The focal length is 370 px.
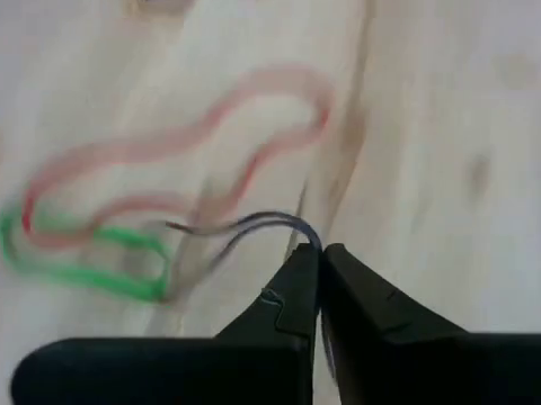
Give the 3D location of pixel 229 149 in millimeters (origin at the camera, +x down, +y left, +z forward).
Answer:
(-24, 18, 167)

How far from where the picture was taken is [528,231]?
16.1 cm

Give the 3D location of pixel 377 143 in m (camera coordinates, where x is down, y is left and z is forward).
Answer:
(-0.028, -0.051, 0.173)

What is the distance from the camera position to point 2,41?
18.1cm

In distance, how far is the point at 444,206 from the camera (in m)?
0.16

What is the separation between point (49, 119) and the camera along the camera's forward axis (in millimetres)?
166

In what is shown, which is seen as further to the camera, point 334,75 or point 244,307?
point 334,75

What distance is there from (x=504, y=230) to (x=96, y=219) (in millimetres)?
177

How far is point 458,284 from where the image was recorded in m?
0.15

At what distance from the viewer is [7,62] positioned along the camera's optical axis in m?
0.18

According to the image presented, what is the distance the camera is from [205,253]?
0.15 meters

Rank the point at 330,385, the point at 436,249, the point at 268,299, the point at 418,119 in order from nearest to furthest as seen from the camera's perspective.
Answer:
the point at 268,299, the point at 330,385, the point at 436,249, the point at 418,119

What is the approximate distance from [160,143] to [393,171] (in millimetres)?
107

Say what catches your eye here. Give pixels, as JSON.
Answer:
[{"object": "thin red-brown rubber band", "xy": [180, 147]}, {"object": "thin dark rubber band", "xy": [259, 226]}, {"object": "green rubber band", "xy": [79, 261]}]

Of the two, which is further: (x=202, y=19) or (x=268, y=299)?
(x=202, y=19)

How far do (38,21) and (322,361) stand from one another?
207 mm

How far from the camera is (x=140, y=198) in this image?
15.5cm

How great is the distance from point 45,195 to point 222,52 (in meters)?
0.10
